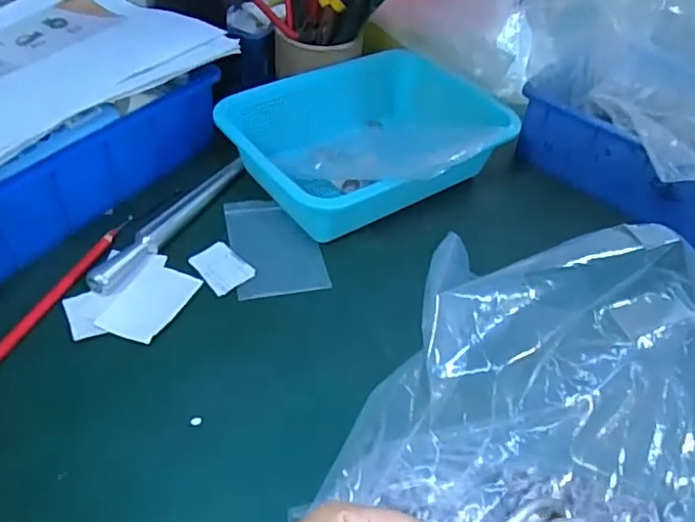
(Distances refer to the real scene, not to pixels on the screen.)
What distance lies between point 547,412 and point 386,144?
14.43 inches

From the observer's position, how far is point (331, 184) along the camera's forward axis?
61.1 cm

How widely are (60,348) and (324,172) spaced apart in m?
0.297

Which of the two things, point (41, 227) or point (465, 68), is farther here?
point (465, 68)

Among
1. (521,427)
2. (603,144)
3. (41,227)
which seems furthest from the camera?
(603,144)

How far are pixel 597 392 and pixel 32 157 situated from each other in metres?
0.443

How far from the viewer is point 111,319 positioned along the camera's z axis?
46.5 cm

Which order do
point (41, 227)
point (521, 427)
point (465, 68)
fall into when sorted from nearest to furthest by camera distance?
point (521, 427), point (41, 227), point (465, 68)

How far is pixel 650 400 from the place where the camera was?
0.390m

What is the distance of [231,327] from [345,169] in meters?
0.221

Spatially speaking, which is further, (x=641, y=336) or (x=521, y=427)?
(x=641, y=336)

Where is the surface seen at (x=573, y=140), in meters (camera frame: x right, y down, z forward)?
(0.236, -0.125, 0.619)

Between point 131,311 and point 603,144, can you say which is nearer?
point 131,311

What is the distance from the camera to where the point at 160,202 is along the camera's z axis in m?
0.579

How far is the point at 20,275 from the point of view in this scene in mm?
505

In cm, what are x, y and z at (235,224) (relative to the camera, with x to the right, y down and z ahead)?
(-10.5, -3.4, 55.9)

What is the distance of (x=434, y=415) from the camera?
1.151ft

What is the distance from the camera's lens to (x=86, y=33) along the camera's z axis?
0.587 m

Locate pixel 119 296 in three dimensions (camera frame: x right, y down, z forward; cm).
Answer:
(-18.5, 2.9, 48.4)

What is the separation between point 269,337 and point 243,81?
1.195 ft

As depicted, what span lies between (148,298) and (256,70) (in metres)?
0.349

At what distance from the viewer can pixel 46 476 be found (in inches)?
15.40

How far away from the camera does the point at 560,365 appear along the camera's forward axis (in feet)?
1.206
